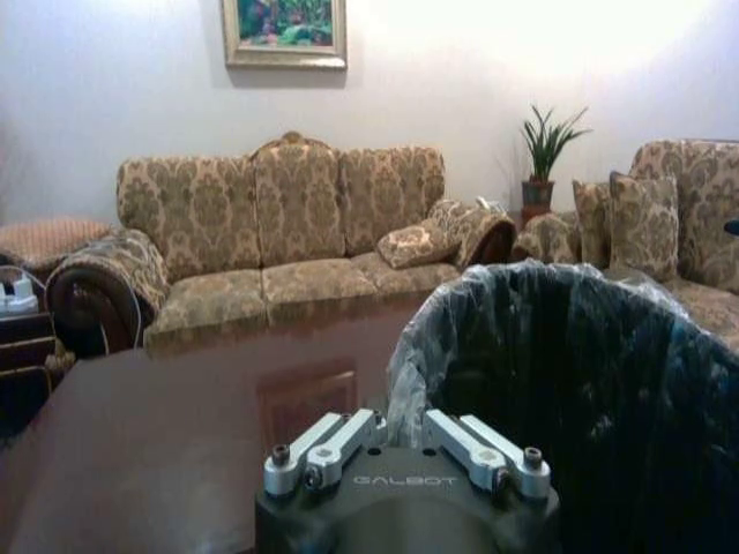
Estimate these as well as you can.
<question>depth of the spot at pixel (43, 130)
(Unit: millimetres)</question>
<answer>2130 millimetres</answer>
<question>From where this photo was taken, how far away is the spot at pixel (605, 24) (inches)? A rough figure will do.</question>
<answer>128 inches</answer>
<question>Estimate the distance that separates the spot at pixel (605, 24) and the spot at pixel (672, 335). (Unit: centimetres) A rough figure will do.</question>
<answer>390 centimetres</answer>
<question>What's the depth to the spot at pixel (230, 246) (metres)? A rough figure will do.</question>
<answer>2.23 metres</answer>
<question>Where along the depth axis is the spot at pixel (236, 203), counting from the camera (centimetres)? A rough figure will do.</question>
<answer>225 centimetres</answer>
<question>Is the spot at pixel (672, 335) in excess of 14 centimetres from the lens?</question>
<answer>yes</answer>
